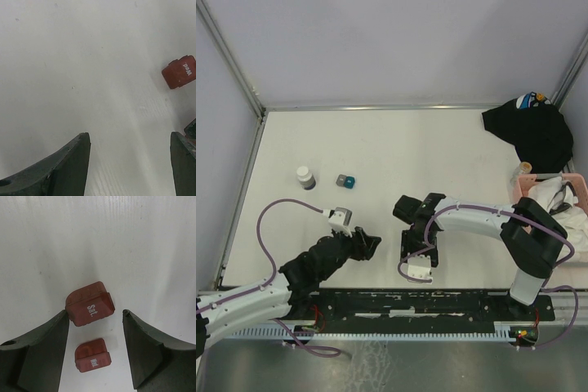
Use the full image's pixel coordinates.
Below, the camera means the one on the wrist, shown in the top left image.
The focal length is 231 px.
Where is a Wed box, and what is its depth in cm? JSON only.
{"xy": [181, 72], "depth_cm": 25.3}
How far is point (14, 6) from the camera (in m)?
0.21
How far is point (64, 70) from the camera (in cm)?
21.7
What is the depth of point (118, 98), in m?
0.23
